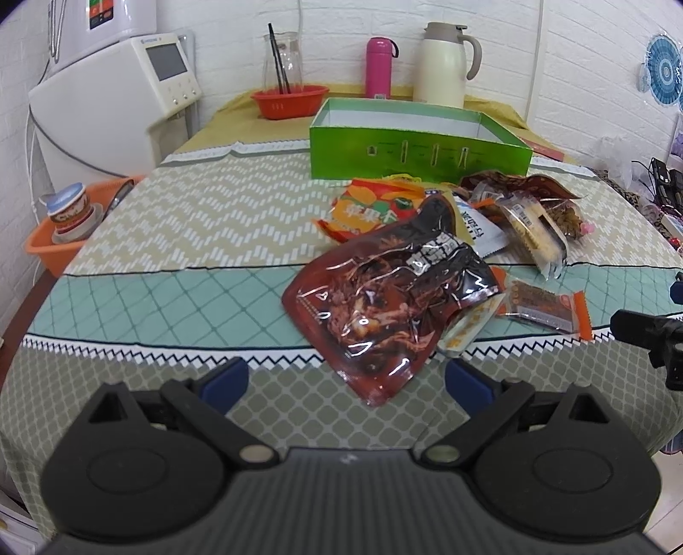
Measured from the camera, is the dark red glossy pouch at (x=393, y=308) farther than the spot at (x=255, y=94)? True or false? False.
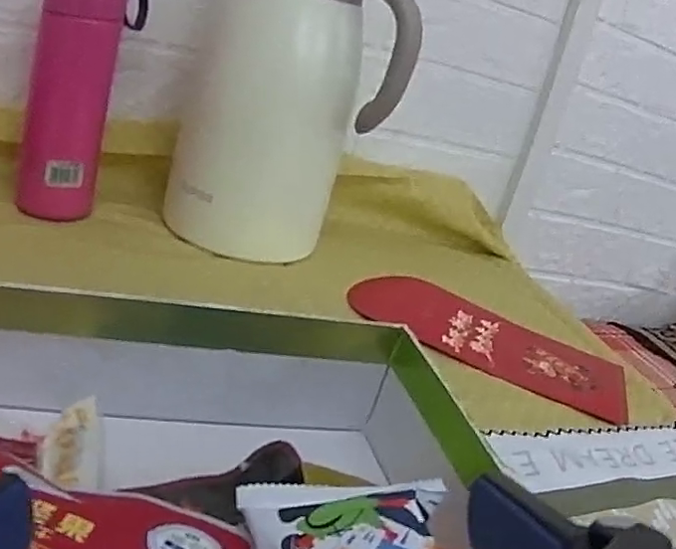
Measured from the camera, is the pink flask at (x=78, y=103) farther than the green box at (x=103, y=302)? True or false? True.
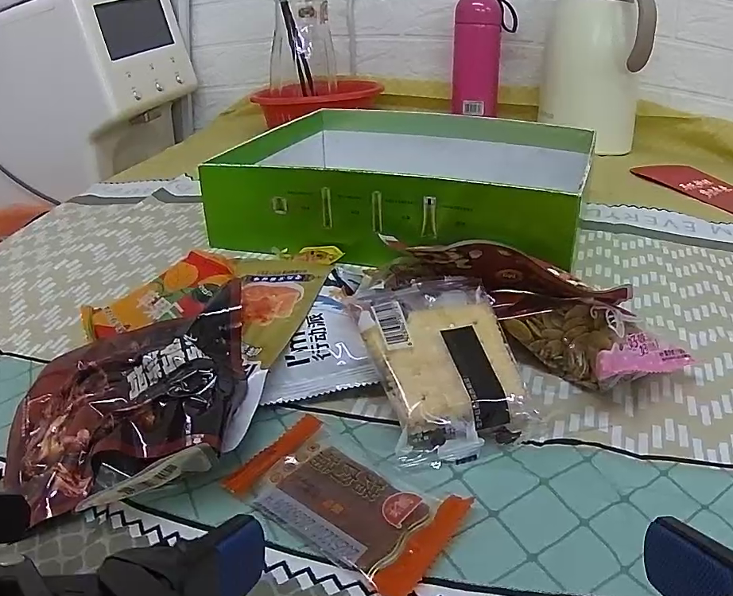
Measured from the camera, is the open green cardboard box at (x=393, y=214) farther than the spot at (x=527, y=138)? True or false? False.
